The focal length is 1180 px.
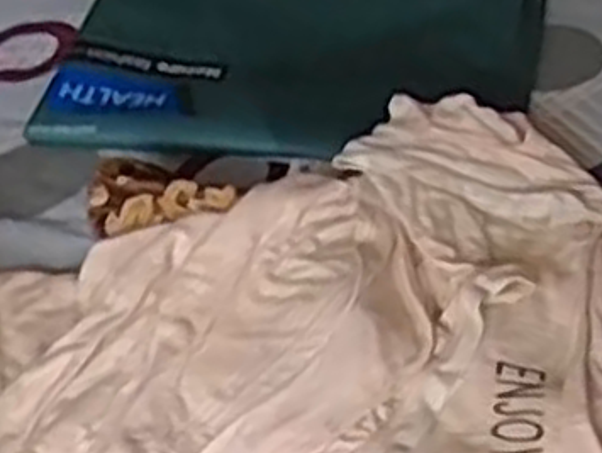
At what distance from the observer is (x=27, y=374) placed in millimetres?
734

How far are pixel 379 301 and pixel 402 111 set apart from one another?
185 millimetres

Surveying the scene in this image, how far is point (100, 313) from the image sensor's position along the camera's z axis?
2.463ft

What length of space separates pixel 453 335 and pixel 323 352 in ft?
0.269

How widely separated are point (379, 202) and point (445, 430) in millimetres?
179

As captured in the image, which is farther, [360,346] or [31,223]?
[31,223]

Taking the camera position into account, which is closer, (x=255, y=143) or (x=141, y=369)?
(x=141, y=369)

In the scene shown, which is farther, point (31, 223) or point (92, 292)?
point (31, 223)

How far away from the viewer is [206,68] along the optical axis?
0.948m

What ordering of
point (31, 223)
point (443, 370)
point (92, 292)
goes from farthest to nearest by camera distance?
point (31, 223) → point (92, 292) → point (443, 370)

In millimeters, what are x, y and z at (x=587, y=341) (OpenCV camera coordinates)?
(170, 69, 688)

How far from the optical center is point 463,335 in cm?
70.0

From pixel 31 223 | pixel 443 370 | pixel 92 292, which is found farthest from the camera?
pixel 31 223

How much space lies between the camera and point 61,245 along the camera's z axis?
837 mm

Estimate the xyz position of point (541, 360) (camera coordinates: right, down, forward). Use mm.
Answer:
(143, 80, 693)

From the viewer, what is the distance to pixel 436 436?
0.663 m

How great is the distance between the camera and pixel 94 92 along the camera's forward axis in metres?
0.929

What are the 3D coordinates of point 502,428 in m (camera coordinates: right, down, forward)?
(0.114, 0.114, 0.656)

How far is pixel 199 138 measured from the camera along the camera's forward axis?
88.3 cm

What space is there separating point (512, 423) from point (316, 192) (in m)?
0.216

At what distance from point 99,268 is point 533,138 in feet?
1.006

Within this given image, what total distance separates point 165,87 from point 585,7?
355 mm

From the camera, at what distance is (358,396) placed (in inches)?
26.25
